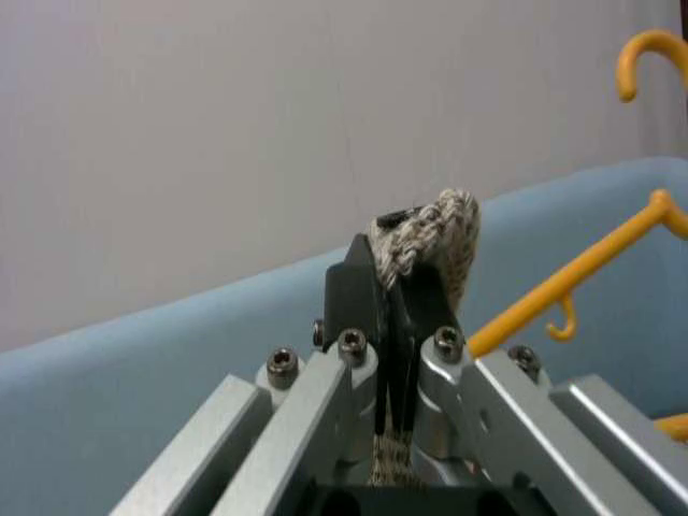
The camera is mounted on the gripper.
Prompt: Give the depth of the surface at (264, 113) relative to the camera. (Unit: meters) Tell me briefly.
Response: From where the picture was taken, the surface at (264, 113) is about 0.703 meters away.

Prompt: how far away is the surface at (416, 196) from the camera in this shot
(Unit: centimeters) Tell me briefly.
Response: The camera sees the surface at (416, 196) at a depth of 75.7 centimeters.

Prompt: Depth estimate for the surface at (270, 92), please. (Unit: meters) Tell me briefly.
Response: In camera coordinates, the surface at (270, 92) has a depth of 0.703 meters.

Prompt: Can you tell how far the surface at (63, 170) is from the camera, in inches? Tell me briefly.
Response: From the lens, the surface at (63, 170) is about 25.7 inches away.

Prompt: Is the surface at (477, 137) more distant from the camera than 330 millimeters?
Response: Yes

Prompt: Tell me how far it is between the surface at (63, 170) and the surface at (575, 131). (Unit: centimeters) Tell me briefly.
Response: The real-world distance between the surface at (63, 170) and the surface at (575, 131) is approximately 108.9 centimeters.

